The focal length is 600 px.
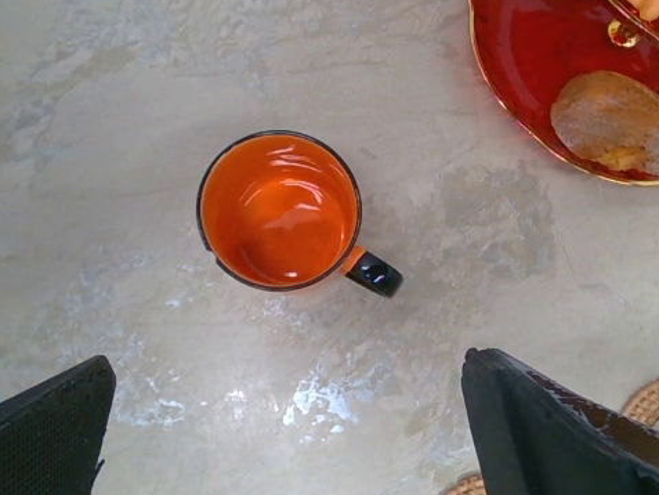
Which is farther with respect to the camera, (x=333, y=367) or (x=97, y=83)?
(x=97, y=83)

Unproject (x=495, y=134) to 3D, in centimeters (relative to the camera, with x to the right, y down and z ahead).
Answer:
(11.4, -7.7, 41.0)

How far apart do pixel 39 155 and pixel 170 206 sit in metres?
0.101

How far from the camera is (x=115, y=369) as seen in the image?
1.291 feet

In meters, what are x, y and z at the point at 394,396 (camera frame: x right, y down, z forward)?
(0.042, 0.098, 0.387)

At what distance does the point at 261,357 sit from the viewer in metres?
0.393

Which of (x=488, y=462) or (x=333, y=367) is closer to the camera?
(x=488, y=462)

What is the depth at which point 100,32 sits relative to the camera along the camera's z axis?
1.400 feet

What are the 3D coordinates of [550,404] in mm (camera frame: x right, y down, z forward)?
(38, 27, 100)

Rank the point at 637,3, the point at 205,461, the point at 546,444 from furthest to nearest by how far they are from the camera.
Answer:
the point at 205,461 → the point at 637,3 → the point at 546,444

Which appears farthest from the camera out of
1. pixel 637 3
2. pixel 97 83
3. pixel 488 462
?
pixel 97 83

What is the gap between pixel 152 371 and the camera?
393 mm

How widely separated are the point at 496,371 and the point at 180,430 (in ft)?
1.019

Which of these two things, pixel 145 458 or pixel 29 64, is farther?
pixel 29 64

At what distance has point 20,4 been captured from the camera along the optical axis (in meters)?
0.431

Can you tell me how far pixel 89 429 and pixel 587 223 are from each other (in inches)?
14.11

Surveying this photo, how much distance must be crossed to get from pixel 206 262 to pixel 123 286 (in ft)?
0.193

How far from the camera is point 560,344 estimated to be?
1.278 feet

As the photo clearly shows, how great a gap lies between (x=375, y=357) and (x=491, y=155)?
0.519 feet

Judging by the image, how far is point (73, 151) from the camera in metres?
0.415

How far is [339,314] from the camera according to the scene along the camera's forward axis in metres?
0.395

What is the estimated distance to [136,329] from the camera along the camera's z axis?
39.7 cm

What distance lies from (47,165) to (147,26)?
12.1cm
